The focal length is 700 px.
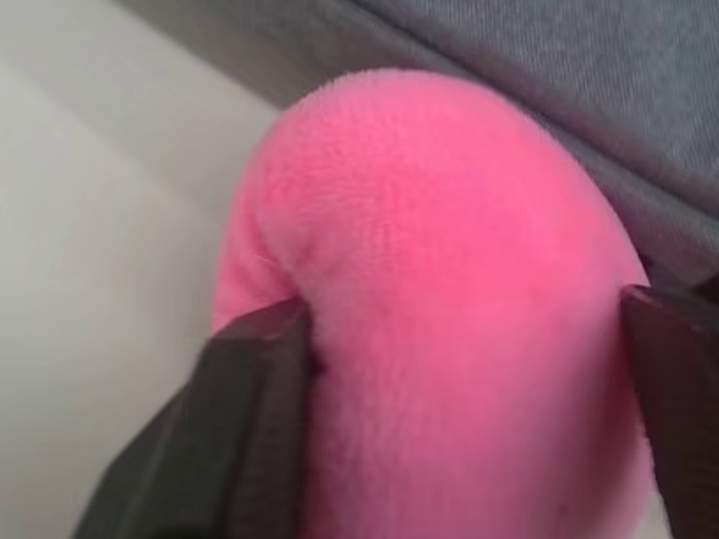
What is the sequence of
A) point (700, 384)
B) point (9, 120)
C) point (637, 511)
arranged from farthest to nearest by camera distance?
1. point (9, 120)
2. point (637, 511)
3. point (700, 384)

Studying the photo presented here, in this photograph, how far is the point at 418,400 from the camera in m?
0.078

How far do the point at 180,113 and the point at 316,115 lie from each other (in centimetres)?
6.7

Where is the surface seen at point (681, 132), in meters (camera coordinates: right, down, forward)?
(0.053, -0.023, 0.111)

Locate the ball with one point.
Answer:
(444, 219)

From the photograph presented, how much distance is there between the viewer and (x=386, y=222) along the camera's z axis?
8.1cm

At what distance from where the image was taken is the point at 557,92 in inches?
4.45

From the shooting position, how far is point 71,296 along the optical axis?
129 mm

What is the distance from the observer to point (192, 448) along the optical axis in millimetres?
63

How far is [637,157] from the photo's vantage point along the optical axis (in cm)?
11.1

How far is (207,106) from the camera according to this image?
0.148 meters

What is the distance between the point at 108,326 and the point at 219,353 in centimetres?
6.2

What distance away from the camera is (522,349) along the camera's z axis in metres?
0.081

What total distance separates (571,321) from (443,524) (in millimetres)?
29

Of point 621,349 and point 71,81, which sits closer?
point 621,349

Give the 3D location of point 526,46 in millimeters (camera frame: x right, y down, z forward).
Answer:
(28, -38, 116)

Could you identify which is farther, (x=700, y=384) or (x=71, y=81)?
(x=71, y=81)
